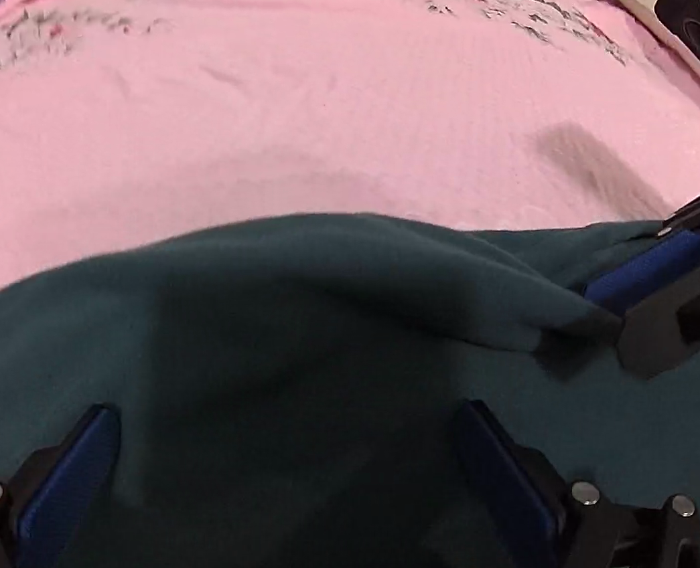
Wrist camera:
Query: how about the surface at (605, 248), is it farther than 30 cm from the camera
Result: nope
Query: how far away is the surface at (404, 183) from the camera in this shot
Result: 18.1 cm
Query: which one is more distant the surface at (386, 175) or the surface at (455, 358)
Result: the surface at (386, 175)
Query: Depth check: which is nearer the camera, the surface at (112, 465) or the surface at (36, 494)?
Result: the surface at (36, 494)
